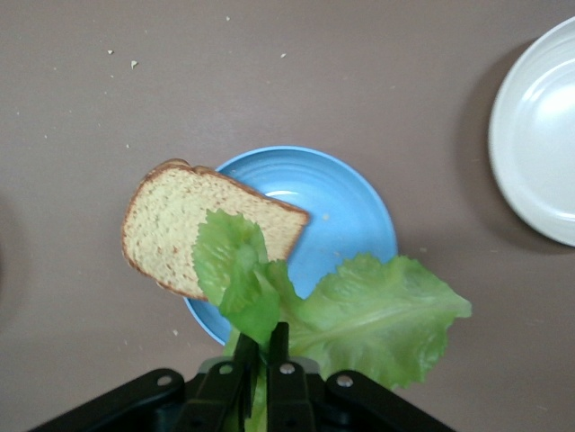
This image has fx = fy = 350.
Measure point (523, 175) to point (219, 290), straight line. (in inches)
Straight line: 12 inches.

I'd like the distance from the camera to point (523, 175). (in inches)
It's 12 inches away.

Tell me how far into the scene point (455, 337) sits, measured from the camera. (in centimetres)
I'd say 34 centimetres.

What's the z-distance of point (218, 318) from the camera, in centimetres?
Depth: 33 centimetres.

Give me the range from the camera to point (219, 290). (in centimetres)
15 centimetres or so.

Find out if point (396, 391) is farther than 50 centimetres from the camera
no

